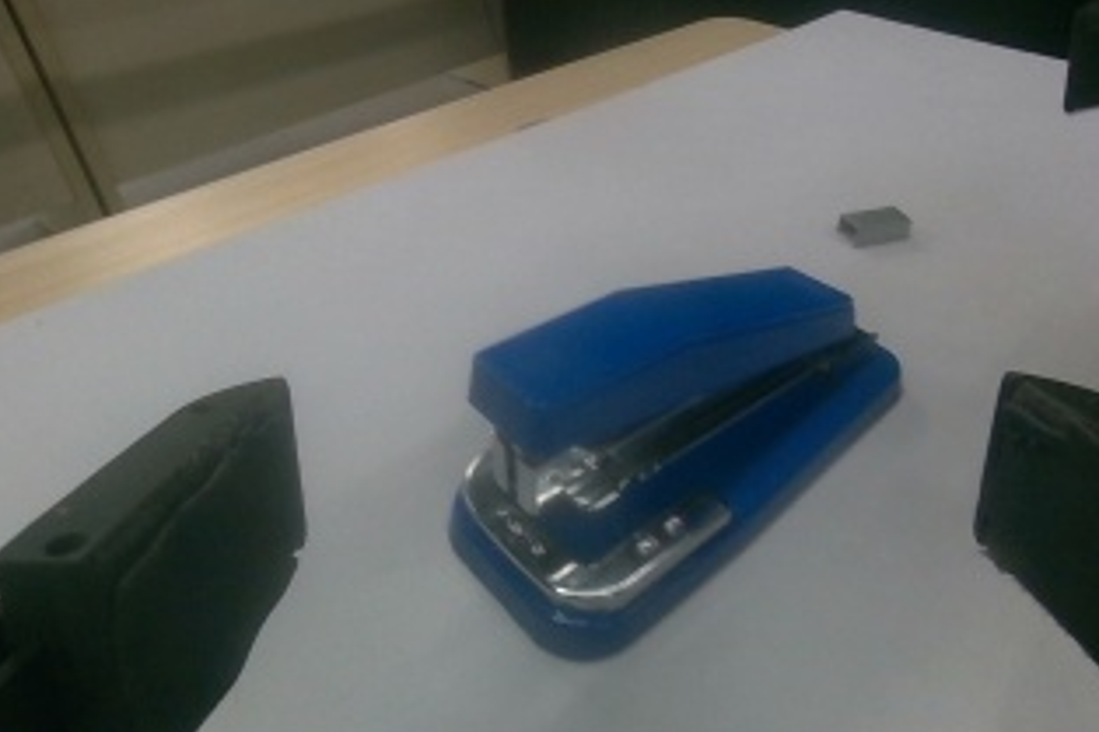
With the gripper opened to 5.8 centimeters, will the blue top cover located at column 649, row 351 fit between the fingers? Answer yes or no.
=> yes
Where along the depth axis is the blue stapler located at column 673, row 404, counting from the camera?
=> 16.6 centimeters
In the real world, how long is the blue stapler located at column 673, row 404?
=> 11.6 centimeters
